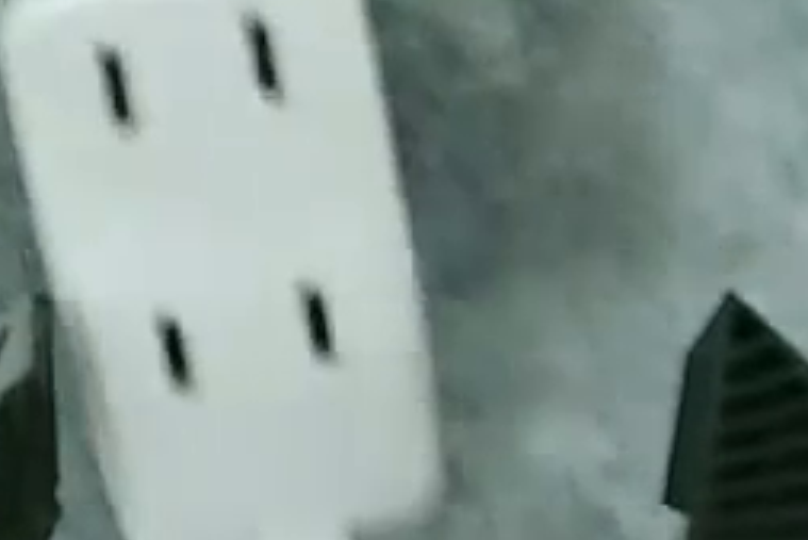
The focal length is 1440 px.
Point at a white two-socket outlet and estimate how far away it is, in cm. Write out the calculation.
Position in the image: (196, 97)
Edge pixels: (61, 312), (411, 238)
Span in the image = sqrt((411 - 61)**2 + (312 - 238)**2) = 358 px
Real span ~ 2.9 cm
Depth = focal length * real span / span in the image = 1440 * 2.9 / 358 = 11.7 cm
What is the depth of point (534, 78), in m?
0.136
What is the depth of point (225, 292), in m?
0.117
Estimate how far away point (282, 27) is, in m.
0.116
